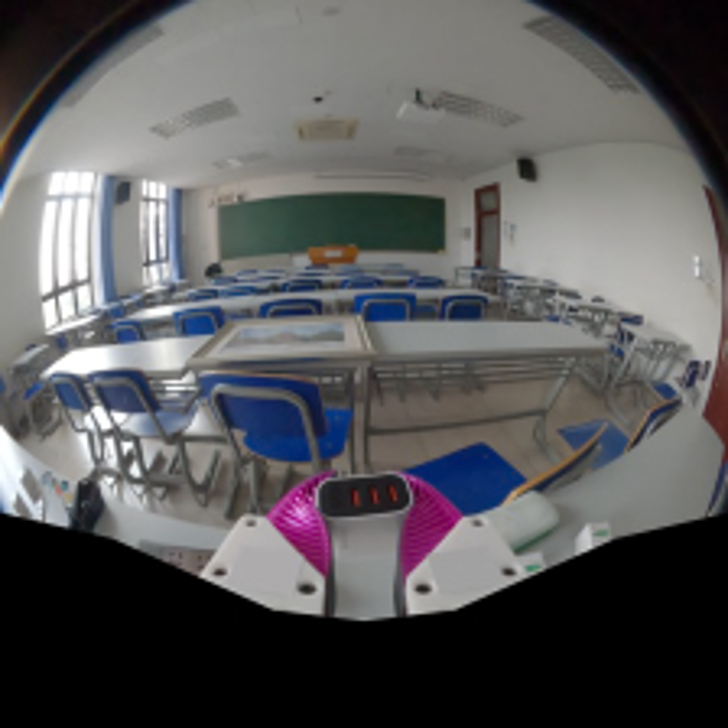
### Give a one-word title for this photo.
Classroom

### I need to know: is the green chalkboard located at [333, 225] over 10 m from the camera? Reply YES or NO.
NO

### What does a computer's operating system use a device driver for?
To communicate with a hardware device

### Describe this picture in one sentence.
A wide fisheye view from a gripper with magenta fingers shows an empty classroom with rows of pale desks, blue chairs and a green chalkboard at the front.

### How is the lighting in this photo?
Daylight comes in through the windows on the left, which look overexposed.

